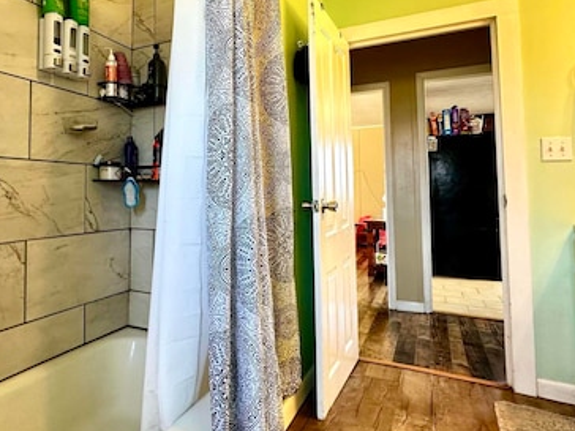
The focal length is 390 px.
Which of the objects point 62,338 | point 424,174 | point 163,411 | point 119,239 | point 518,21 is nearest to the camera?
point 163,411

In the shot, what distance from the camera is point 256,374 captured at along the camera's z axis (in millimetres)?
1137

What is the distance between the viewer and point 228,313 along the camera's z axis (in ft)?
3.56

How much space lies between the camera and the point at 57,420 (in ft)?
4.42

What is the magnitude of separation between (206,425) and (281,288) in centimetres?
55

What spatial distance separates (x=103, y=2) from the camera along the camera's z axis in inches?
60.5

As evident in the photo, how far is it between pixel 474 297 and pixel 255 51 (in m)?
3.82

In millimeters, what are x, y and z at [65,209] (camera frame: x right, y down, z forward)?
(-880, -22, 1416)

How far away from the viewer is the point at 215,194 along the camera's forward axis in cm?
106

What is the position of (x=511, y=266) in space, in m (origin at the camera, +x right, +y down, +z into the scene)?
(1.06, 0.23, 2.28)

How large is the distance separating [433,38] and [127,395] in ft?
11.2

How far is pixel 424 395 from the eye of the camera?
2.25 m

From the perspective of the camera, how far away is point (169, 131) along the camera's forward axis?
108 cm

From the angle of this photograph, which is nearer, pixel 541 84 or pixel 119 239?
pixel 119 239

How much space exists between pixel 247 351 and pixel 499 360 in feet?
7.12

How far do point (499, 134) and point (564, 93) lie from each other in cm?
32

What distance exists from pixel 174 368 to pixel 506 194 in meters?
1.87

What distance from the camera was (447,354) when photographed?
2840 millimetres

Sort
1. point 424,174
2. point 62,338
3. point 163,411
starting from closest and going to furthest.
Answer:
point 163,411 < point 62,338 < point 424,174

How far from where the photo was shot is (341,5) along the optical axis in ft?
8.02

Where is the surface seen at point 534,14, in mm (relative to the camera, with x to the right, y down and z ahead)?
(1204, -1030, 2188)

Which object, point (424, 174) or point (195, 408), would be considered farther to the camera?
point (424, 174)
